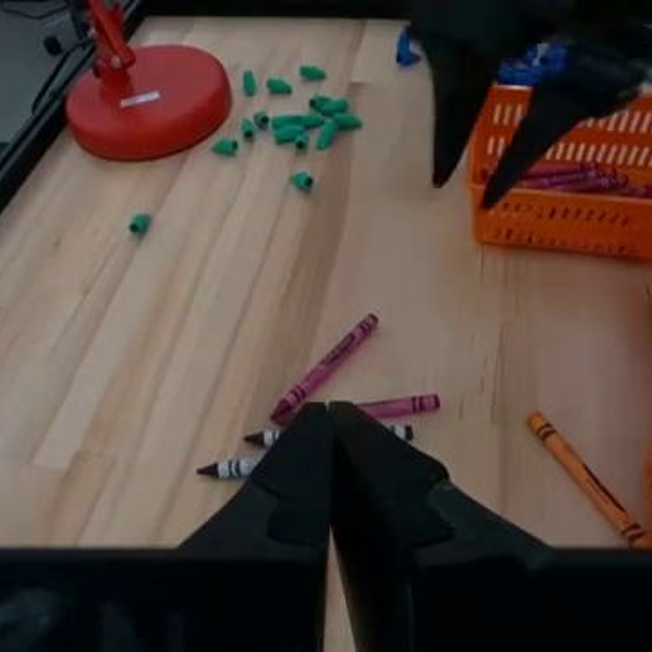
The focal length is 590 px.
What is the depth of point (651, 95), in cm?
39.0
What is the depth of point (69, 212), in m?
0.465
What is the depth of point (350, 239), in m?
0.416
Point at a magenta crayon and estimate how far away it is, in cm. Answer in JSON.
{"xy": [319, 373], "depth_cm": 34.6}
